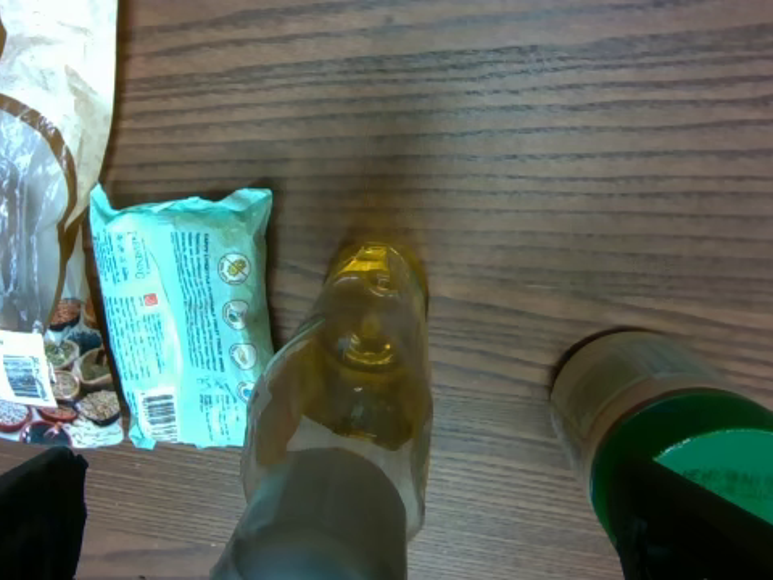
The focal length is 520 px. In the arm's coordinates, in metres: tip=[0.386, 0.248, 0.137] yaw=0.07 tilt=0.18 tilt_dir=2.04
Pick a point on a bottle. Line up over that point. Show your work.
Bottle: at (340, 401)
Going straight down, the gripper lands at: (358, 479)
Gap right in the image ~ -0.005 m
Gap up in the image ~ 0.009 m
Image right, in the arm's axes = (cos(yaw), sin(yaw)) = (cos(0.07), sin(0.07)) = (0.998, 0.070)
Image up, in the arm's axes = (-sin(yaw), cos(yaw)) = (-0.070, 0.998)
Move = gap right * image right + gap up * image up = -0.005 * (0.998, 0.070) + 0.009 * (-0.070, 0.998) = (-0.006, 0.009) m
Target = tip + move = (0.386, 0.248) + (-0.006, 0.009) = (0.380, 0.257) m
Length of the move = sqrt((-0.006)**2 + 0.009**2) = 0.011 m
Lined up before moving (within 0.02 m)? 0.011 < 0.02, so yes
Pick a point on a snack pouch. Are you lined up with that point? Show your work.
Snack pouch: at (179, 248)
Going straight down, the gripper lands at: (358, 479)
Gap right in the image ~ -0.081 m
Gap up in the image ~ 0.019 m
Image right, in the arm's axes = (cos(yaw), sin(yaw)) = (cos(0.07), sin(0.07)) = (0.998, 0.070)
Image up, in the arm's axes = (-sin(yaw), cos(yaw)) = (-0.070, 0.998)
Move = gap right * image right + gap up * image up = -0.081 * (0.998, 0.070) + 0.019 * (-0.070, 0.998) = (-0.082, 0.013) m
Target = tip + move = (0.386, 0.248) + (-0.082, 0.013) = (0.304, 0.261) m
Length of the move = sqrt((-0.082)**2 + 0.013**2) = 0.083 m
Lined up (within 0.02 m)? 0.083 >= 0.02, so no
